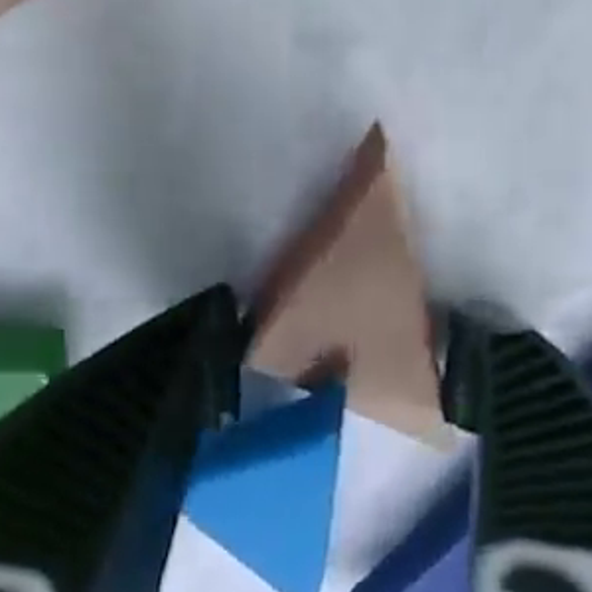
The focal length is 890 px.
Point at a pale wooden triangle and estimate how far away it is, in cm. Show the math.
Location: (368, 271)
Edges: (255, 319), (426, 286)
Size in pixels = √((426 - 255)² + (319 - 286)²) = 174 px
Physical size ≈ 2.2 cm
Distance = focal length · physical size / size in pixels = 890 · 2.2 / 174 = 11.3 cm
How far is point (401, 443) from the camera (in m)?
0.13
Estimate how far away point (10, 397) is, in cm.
11.0
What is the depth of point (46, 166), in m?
0.11
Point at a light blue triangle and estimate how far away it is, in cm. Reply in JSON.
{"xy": [269, 478], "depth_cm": 11.2}
